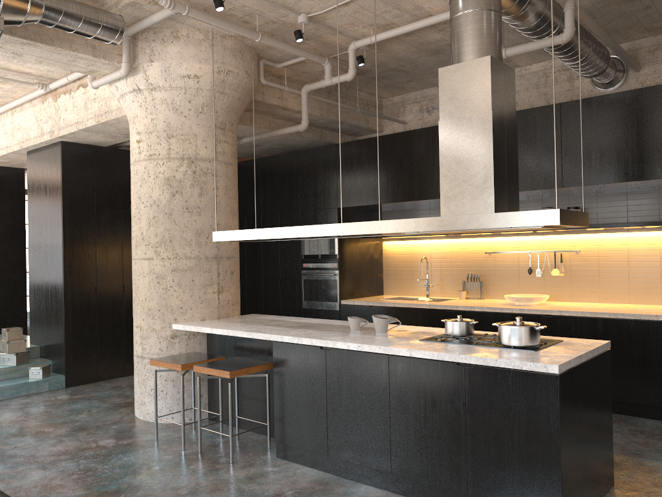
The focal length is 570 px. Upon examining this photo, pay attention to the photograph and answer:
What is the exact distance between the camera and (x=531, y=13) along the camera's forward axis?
4351 mm

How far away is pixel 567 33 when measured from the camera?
4448 mm

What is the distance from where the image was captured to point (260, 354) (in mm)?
5023

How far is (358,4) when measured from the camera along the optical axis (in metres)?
5.15

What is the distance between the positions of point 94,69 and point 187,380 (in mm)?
3030

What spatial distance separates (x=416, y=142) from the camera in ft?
22.3

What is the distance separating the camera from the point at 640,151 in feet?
17.2

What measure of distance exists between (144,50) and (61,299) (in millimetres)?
3419

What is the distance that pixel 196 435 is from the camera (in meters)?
5.03

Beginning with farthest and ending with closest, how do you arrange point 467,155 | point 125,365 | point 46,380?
point 125,365 → point 46,380 → point 467,155

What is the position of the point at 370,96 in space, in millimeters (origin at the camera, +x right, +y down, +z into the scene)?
(553, -2142, 8101)

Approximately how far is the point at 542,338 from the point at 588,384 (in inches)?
23.3

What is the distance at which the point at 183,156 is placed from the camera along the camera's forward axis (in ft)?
17.9

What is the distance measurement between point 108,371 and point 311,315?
8.97 feet

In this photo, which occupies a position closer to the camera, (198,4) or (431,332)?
(431,332)

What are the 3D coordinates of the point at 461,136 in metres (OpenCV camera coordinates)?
(0.84, -0.72, 3.70)

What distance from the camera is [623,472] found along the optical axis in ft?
13.1

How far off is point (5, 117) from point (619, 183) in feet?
25.0

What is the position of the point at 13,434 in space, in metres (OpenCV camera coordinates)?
(-2.86, 1.68, 5.17)

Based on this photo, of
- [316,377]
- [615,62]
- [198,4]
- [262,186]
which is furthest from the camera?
[262,186]

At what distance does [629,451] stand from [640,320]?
1.35m

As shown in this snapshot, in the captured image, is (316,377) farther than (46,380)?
No
